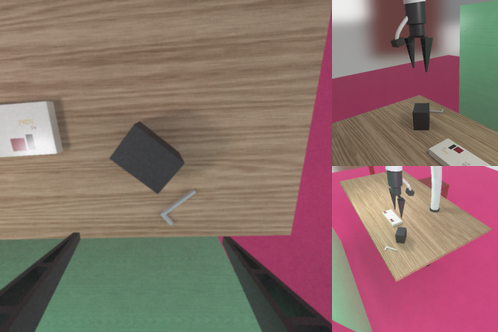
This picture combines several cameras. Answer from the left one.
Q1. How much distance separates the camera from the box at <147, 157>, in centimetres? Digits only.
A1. 24.9

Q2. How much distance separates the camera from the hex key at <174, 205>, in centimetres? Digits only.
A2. 34.7

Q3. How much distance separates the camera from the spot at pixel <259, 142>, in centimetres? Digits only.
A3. 33.0

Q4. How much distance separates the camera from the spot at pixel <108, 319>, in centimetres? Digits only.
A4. 52.9

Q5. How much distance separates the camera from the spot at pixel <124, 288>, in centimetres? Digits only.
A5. 62.4

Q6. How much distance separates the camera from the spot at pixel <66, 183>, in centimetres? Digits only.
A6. 33.3

